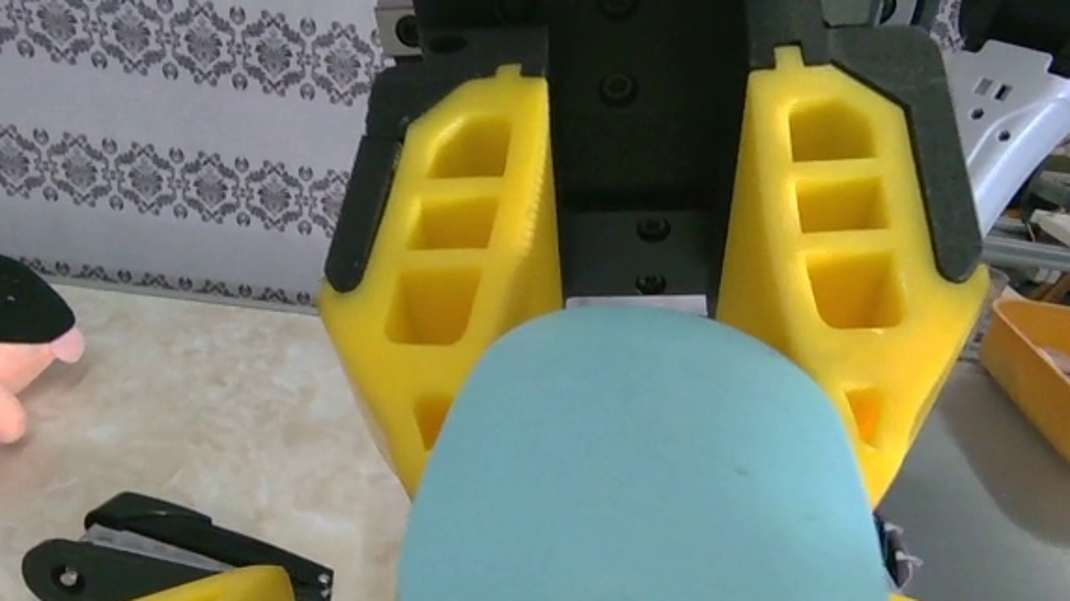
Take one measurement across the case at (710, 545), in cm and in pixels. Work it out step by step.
Physical size ≈ 3.9 cm
Edge pixels: (404, 545), (878, 545)
Apparent size = 878 - 404 = 474 px
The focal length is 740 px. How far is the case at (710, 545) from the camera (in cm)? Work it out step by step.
Distance = focal length * physical size / apparent size = 740 * 3.9 / 474 = 6.1 cm
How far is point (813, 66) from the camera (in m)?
0.102
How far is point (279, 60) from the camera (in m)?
0.639
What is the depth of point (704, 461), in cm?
6.5
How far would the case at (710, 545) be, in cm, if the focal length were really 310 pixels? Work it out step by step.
Distance = focal length * physical size / apparent size = 310 * 3.9 / 474 = 2.6 cm
